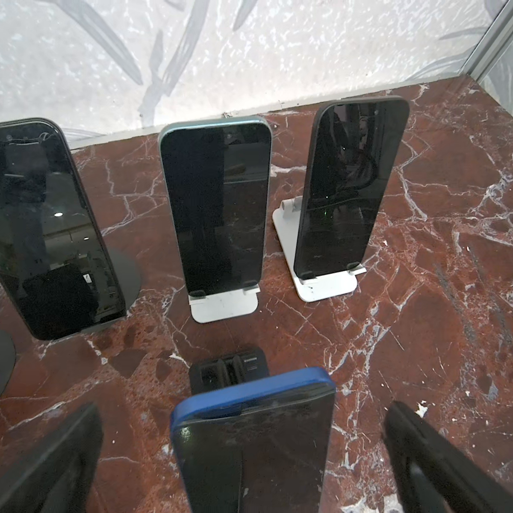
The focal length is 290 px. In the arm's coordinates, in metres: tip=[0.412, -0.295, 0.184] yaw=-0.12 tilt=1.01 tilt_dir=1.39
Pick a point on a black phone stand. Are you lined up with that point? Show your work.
Black phone stand: pixel (240, 367)
Where the gripper would land, going straight down: (238, 420)
Offset right in the picture ≈ 0.011 m
Offset up in the picture ≈ 0.042 m
Picture right, in the arm's axes = (cos(yaw), sin(yaw)) = (cos(-0.12), sin(-0.12)) = (0.993, -0.120)
Picture up, in the arm's axes = (-sin(yaw), cos(yaw)) = (0.120, 0.993)
Move = offset right · picture right + offset up · picture up = 0.011 · (0.993, -0.120) + 0.042 · (0.120, 0.993) = (0.016, 0.040) m
Goal = tip + move = (0.412, -0.295) + (0.016, 0.040) = (0.428, -0.255) m
Distance to move = √(0.016² + 0.040²) = 0.043 m
Lined up (within 0.02 m)? 0.043 ≥ 0.02, so no
